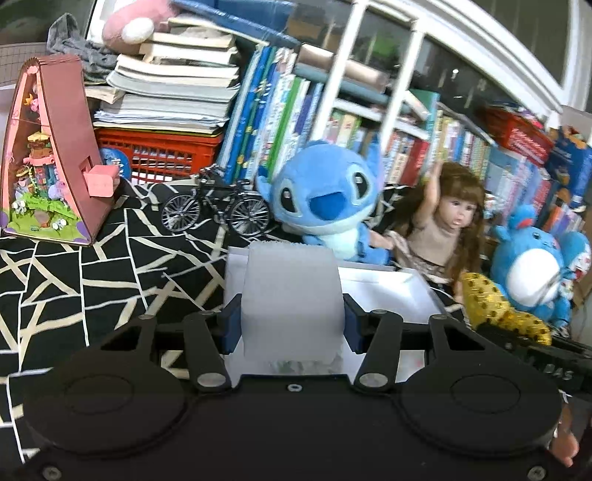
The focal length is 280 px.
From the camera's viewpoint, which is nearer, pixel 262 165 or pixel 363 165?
pixel 363 165

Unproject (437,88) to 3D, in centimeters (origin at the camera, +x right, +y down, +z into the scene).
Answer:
(29.3, -29.5, 45.1)

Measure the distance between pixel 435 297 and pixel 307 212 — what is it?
230mm

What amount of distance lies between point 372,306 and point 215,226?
0.265m

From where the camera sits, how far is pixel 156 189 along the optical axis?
1.236ft

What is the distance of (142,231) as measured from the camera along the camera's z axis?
1.173 feet

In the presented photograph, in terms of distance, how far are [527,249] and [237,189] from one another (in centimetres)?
58.7

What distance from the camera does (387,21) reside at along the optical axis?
540 millimetres

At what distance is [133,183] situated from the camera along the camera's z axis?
390 millimetres

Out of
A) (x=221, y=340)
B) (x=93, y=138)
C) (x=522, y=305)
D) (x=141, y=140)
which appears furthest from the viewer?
(x=522, y=305)

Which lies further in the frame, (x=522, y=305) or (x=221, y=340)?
(x=522, y=305)

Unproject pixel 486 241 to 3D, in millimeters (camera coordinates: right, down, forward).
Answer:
(469, 20, 554)

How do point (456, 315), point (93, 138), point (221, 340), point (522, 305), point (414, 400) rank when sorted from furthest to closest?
point (522, 305) > point (456, 315) > point (93, 138) > point (221, 340) > point (414, 400)

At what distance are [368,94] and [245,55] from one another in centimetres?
21.1

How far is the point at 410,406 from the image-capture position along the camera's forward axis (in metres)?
0.047

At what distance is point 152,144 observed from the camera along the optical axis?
36.1 cm

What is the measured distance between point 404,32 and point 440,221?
21.24 inches

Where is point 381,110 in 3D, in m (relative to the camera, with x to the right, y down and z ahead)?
(0.152, -0.214, 0.431)

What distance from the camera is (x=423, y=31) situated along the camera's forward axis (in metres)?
0.338

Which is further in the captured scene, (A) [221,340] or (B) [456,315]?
(B) [456,315]

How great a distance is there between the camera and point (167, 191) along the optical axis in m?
0.377

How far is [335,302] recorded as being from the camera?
130 mm

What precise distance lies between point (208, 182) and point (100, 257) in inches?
7.48
